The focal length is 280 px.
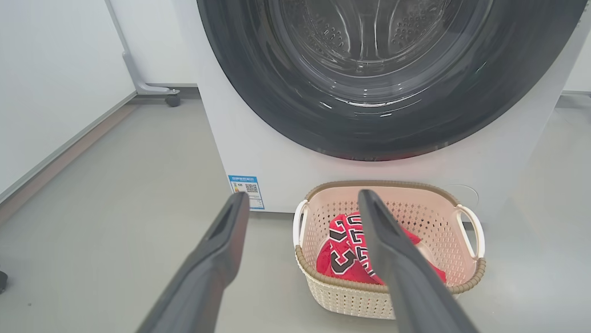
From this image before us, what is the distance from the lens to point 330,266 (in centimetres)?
49.0

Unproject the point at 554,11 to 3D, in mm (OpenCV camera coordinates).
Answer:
(312, -187, 317)

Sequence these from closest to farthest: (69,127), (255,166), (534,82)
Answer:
(534,82) < (255,166) < (69,127)

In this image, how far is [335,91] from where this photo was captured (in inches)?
18.35

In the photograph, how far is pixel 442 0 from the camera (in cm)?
39.3

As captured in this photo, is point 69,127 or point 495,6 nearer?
point 495,6

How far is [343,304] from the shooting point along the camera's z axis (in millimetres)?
451

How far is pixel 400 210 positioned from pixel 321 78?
0.978 ft

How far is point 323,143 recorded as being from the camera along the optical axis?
492mm

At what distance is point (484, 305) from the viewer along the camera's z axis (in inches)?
19.75

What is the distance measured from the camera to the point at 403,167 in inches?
20.79

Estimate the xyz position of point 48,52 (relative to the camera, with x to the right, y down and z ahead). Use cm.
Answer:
(-72.4, -33.4, 80.6)

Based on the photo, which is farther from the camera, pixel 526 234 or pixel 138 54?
pixel 138 54

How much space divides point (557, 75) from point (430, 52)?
0.585 ft

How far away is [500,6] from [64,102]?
1.13 m

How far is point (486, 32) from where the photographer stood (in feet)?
1.25

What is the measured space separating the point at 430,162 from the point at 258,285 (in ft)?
1.26
